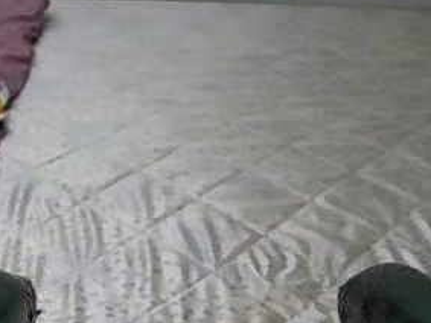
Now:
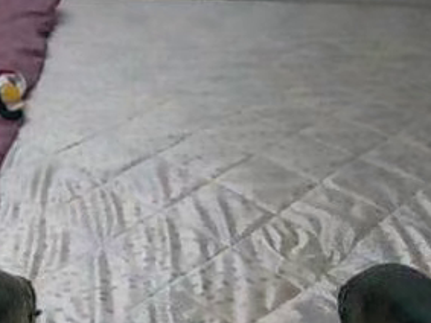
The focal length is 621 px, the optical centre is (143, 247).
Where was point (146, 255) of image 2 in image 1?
[125, 280]
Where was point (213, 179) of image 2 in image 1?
[200, 196]
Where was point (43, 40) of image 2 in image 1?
[30, 46]
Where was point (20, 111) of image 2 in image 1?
[1, 123]
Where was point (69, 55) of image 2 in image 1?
[56, 62]
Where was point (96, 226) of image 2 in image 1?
[74, 248]
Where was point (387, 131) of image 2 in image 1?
[383, 145]
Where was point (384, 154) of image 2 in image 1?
[380, 170]
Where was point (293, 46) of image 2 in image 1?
[288, 52]
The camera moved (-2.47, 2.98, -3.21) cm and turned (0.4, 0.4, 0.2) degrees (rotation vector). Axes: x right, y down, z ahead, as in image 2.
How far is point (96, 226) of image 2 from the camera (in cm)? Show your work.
In image 1: (74, 248)
Lens distortion: small
With the camera's turn undone = (74, 248) rotated by (-0.4, -0.4, -0.2) degrees = (70, 253)
Disparity in y = 253 − 226 = 27 px
Pixels from centre = 253 − 247 = 6 px
Depth = (focal length × move down − pixels from centre × move ahead) / disparity = (621 × 2.98 − 6 × (-3.21)) / 27 = (1850.58 − (-19.26)) / 27 = 1869.84 / 27 = 69.3 cm
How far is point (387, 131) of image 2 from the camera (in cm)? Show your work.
In image 1: (383, 145)
Lens distortion: small
With the camera's turn undone = (383, 145) rotated by (-0.4, -0.4, -0.2) degrees = (377, 149)
Disparity in y = 149 − 131 = 18 px
Pixels from centre = 149 − 247 = -98 px
Depth = (focal length × move down − pixels from centre × move ahead) / disparity = (621 × 2.98 − (-98) × (-3.21)) / 18 = (1850.58 − 314.58) / 18 = 1536 / 18 = 85.3 cm
